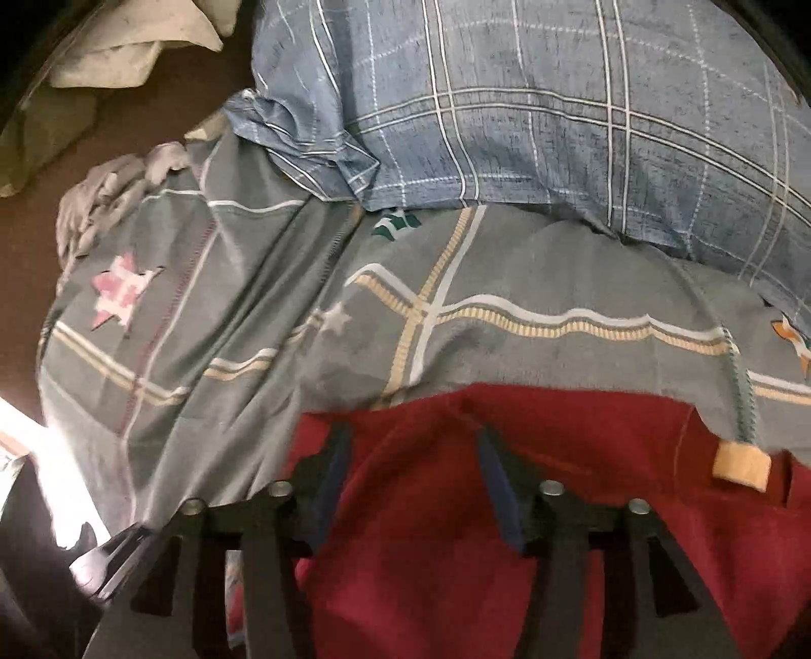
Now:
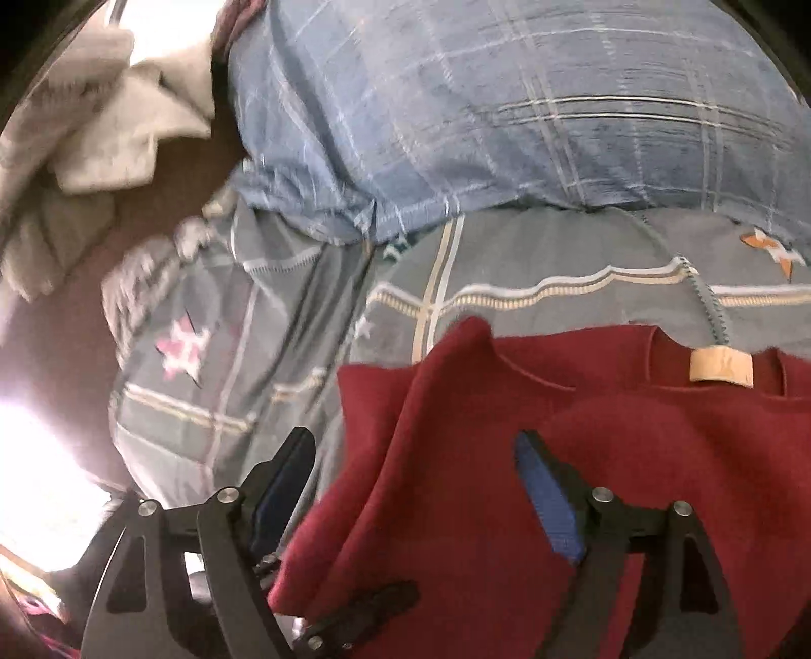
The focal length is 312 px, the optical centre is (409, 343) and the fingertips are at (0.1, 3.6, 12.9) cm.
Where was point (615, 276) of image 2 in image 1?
[653, 330]
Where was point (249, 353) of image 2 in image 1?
[189, 311]
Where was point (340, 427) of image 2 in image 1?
[285, 434]
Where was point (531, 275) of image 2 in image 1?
[557, 300]
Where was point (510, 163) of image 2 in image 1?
[557, 162]
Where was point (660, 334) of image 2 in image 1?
[695, 416]
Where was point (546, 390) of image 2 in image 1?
[562, 465]
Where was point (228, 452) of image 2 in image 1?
[149, 427]
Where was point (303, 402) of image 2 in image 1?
[241, 386]
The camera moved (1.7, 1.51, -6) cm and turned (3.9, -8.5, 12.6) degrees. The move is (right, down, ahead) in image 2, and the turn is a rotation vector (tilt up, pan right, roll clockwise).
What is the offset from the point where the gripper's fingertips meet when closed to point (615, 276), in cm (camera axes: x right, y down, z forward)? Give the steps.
Same point in image 1: (653, 330)
Lens distortion: too large to triangulate
Depth by eye ~ 18.5 cm
Right of the camera ~ 14.9 cm
Down from the camera ~ -4.8 cm
From the fingertips = (right, down, depth) - fingertips = (14.9, -4.8, 18.5) - (0.1, 3.6, 12.9) = (14.8, -8.4, 5.6) cm
If I closed now, would that point be between the fingertips? no
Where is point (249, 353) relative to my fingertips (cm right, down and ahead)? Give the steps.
Same point in image 1: (189, 311)
Lens distortion: noticeable, but triangulation still works here
Without the rotation = (189, 311) rotated by (-3.9, 8.5, -12.6) degrees = (253, 374)
Disparity in y = 374 - 353 = 21 px
Pixels from centre = 374 - 343 = 31 px
Depth = (focal length * move down - pixels from centre * move ahead) / disparity = (312 * 1.51 - 31 * (-6)) / 21 = (471.12 - (-186)) / 21 = 657.12 / 21 = 31.3 cm
Right of the camera ~ -17.7 cm
Down from the camera ~ 1.1 cm
From the fingertips = (right, down, depth) - fingertips = (-17.7, 1.1, 31.3) - (0.1, 3.6, 12.9) = (-17.8, -2.5, 18.4) cm
If I closed now, would that point be between the fingertips? no
